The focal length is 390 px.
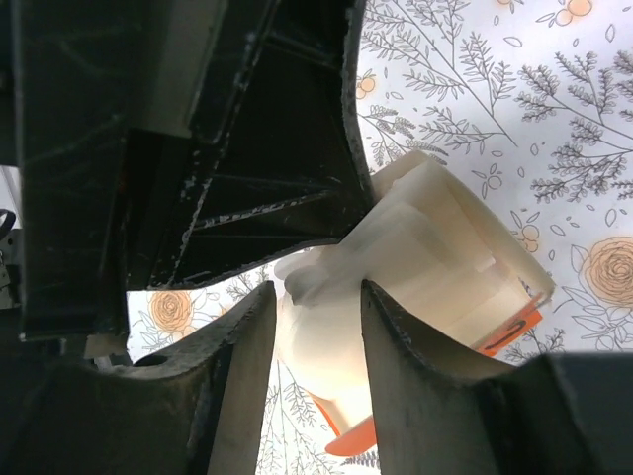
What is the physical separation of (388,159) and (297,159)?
0.174 m

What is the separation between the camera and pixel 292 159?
0.095 meters

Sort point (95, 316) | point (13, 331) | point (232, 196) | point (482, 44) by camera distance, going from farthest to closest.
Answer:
point (13, 331)
point (482, 44)
point (232, 196)
point (95, 316)

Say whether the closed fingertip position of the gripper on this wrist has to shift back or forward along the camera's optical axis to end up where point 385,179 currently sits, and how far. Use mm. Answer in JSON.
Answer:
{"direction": "back", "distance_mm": 26}

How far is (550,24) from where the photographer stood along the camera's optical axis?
23.1 cm

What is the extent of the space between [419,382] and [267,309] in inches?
2.86

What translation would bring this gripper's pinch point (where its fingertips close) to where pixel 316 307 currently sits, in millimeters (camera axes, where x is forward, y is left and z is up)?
(0, 0, -6)

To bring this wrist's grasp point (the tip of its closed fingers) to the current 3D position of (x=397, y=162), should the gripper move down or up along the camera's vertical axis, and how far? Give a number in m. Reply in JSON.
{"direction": "up", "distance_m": 0.044}

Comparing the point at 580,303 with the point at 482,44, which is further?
the point at 482,44

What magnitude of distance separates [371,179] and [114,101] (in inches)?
3.25

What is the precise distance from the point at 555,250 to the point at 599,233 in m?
0.025

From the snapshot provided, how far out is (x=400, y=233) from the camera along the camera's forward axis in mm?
128

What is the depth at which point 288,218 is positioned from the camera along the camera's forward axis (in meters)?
0.114

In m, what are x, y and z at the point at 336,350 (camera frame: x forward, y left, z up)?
(0.157, -0.007, -0.044)

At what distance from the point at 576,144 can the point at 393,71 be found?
4.78 inches

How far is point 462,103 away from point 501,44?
43mm

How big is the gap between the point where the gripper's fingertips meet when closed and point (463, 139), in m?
0.157

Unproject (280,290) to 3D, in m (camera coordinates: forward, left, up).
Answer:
(0.275, 0.028, -0.035)

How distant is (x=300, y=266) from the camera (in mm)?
151

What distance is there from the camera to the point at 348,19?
2.35 inches

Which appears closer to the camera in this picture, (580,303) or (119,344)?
(119,344)

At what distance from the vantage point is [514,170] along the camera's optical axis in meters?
0.234

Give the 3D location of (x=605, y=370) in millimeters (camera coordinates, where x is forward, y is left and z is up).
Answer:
(33, -24, -11)

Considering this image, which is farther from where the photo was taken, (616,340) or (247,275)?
(247,275)

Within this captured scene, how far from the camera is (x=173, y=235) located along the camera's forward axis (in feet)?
0.251

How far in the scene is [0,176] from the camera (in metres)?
0.370

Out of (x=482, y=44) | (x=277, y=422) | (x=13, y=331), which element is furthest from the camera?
(x=13, y=331)
